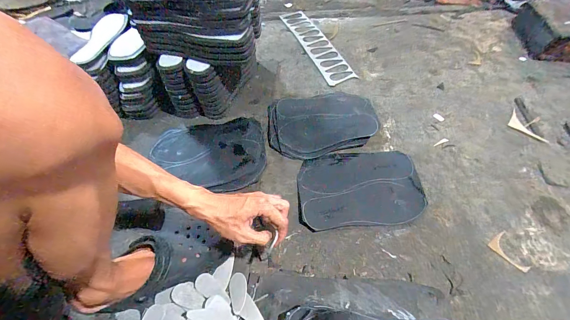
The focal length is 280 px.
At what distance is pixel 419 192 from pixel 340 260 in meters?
0.235

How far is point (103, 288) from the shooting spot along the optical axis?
1.290 feet

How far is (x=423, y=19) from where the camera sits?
3.234 ft

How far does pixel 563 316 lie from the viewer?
44.8 cm

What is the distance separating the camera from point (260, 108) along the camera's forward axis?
2.367ft

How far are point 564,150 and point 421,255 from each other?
0.449 m

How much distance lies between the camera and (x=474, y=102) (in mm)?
733

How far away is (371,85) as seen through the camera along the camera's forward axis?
788mm

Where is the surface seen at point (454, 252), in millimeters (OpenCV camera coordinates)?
(320, 175, 520)

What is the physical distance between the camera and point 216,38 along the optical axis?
0.589 metres

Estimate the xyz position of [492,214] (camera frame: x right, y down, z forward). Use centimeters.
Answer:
(42.0, 11.1, 55.9)

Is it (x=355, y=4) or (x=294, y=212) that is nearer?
(x=294, y=212)

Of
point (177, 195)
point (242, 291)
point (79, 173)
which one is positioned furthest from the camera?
point (242, 291)

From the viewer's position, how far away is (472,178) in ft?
1.987

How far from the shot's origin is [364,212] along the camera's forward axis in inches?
22.78

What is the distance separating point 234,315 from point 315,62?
0.718 m

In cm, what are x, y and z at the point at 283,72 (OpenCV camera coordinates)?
(-0.6, -26.5, 83.6)

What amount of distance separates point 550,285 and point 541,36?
0.744m

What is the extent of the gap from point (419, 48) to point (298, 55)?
0.400m

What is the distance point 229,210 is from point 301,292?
19.6cm

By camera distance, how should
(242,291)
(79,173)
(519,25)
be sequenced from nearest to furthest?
(79,173), (242,291), (519,25)

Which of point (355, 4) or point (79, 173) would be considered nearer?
point (79, 173)

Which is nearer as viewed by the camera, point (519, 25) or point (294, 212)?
point (294, 212)
